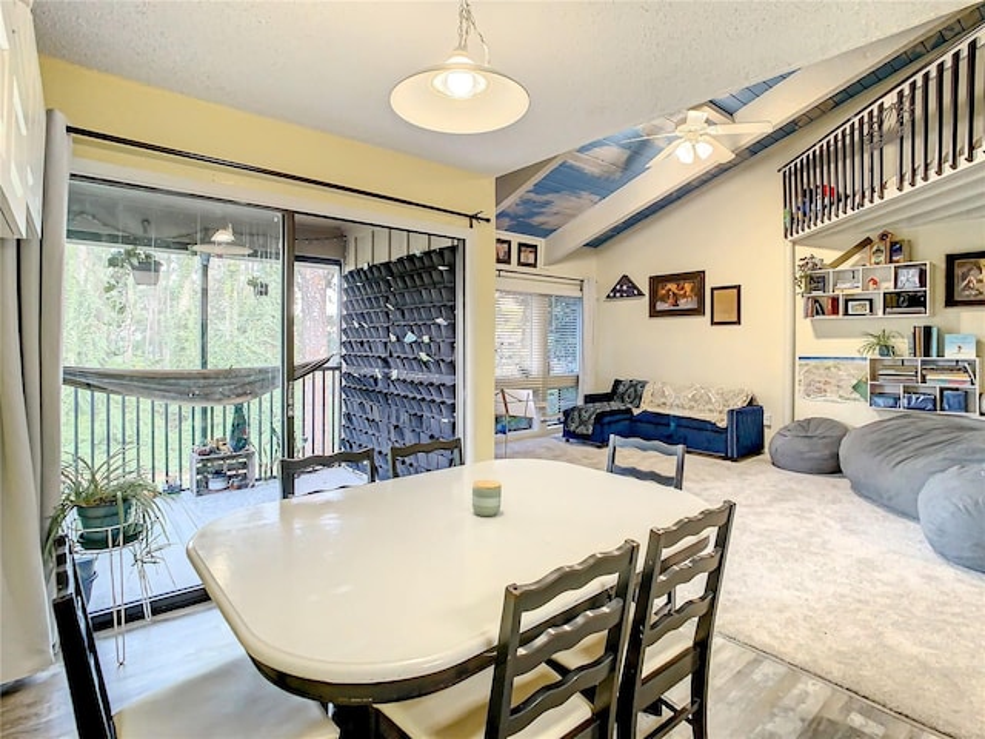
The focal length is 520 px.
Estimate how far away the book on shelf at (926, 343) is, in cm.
499.2
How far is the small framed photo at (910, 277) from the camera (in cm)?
505.5
